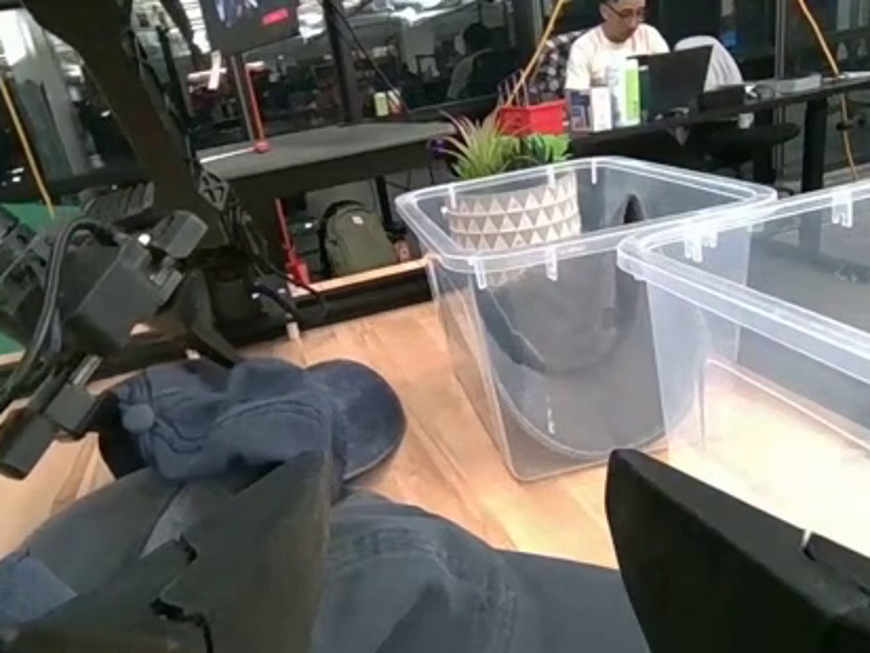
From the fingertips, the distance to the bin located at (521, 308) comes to twenty-eight centimetres.
